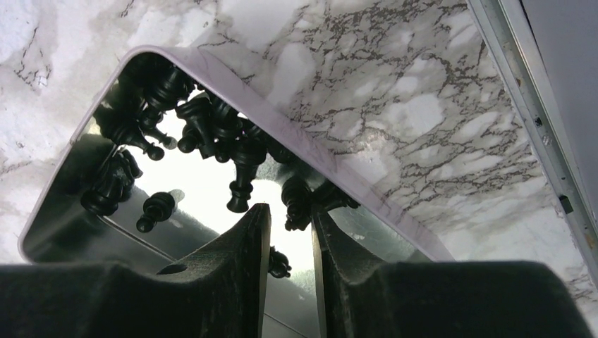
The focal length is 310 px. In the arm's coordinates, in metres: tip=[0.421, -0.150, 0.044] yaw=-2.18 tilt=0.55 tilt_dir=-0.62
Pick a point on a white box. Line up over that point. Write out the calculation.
White box: at (296, 134)
Going straight down, the gripper lands at: (291, 195)
Gap right in the picture ≈ 0.003 m
Gap up in the picture ≈ 0.034 m
Picture right, in the arm's axes = (cos(yaw), sin(yaw)) = (cos(-2.18), sin(-2.18)) = (-0.572, -0.820)
Picture up, in the arm's axes = (-sin(yaw), cos(yaw)) = (0.820, -0.572)
Move = gap right × picture right + gap up × picture up = 0.003 × (-0.572, -0.820) + 0.034 × (0.820, -0.572) = (0.026, -0.022) m
Target = tip + move = (0.421, -0.150) + (0.026, -0.022) = (0.447, -0.172) m
Length of the move = √(0.026² + (-0.022)²) = 0.034 m
Lined up before the move (within 0.02 m)? 0.034 ≥ 0.02, so no
